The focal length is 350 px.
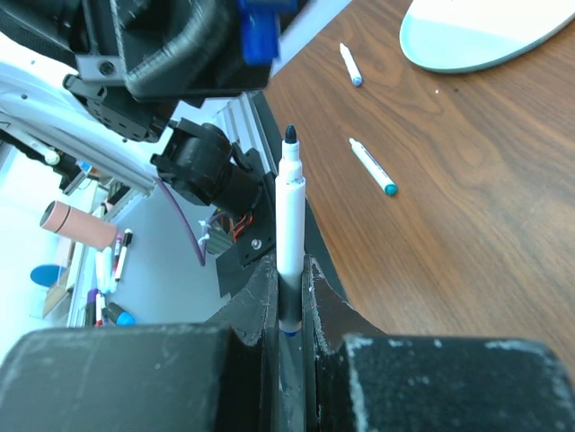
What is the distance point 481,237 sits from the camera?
0.29m

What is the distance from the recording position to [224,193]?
0.45 m

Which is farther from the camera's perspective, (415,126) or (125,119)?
(415,126)

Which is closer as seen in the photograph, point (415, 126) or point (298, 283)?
point (298, 283)

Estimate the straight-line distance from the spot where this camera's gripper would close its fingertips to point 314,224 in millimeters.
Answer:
277

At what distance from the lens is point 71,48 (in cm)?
20.7

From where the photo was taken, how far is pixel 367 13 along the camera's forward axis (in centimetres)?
54.4

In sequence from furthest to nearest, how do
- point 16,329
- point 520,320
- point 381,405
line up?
point 16,329
point 520,320
point 381,405

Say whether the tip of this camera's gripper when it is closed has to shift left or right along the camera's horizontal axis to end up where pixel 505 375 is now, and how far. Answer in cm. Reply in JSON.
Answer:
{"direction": "right", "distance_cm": 2.0}

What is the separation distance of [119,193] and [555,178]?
3.425 ft

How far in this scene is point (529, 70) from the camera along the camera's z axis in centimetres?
33.1

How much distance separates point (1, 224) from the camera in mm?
2126

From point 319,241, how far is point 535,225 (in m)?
0.21

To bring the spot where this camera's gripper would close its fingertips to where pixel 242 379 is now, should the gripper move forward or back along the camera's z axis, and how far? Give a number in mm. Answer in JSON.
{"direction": "back", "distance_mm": 101}

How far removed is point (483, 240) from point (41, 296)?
2.57 m

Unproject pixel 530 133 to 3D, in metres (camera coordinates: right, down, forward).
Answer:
(0.206, -0.077, 0.305)

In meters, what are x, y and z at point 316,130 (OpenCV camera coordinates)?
(0.031, -0.129, 0.500)

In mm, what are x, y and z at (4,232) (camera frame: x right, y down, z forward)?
(-1768, 67, 2123)

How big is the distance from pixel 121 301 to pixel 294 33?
0.57 meters

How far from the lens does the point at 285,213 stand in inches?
4.33

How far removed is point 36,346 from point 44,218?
83.9 centimetres

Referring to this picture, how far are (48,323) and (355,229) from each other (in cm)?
240.2

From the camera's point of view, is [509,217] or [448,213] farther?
[448,213]

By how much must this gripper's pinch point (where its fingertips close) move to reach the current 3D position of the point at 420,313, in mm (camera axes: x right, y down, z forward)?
(109, 60, 151)

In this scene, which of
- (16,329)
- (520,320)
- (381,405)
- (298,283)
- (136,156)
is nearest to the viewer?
(381,405)

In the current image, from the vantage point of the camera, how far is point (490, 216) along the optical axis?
0.974ft

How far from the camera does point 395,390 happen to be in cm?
3.0
